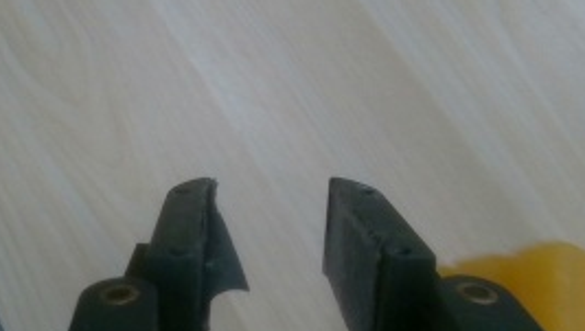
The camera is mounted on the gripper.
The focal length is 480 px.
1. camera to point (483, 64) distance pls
approx. 22.5 cm
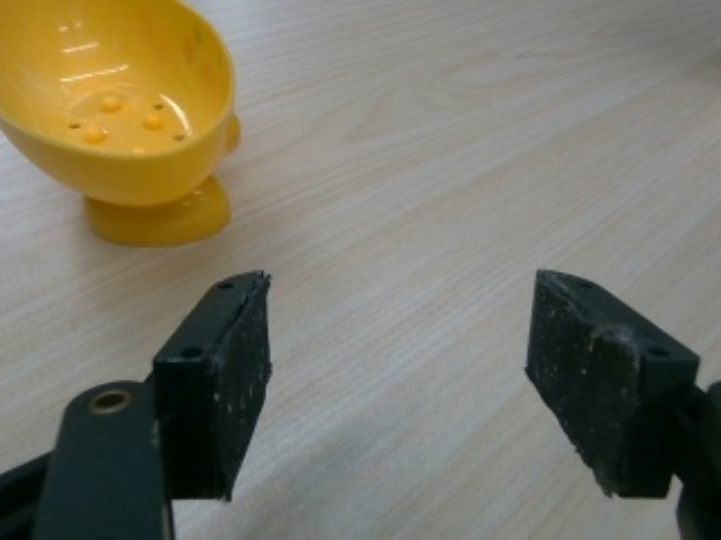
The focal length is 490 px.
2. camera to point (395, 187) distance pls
approx. 22.1 cm
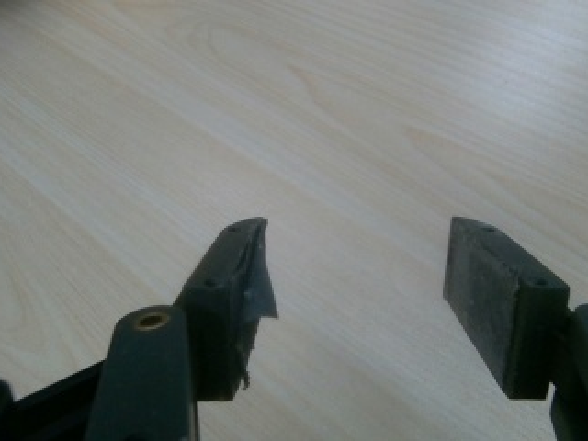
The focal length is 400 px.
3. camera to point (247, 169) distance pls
approx. 21.2 cm
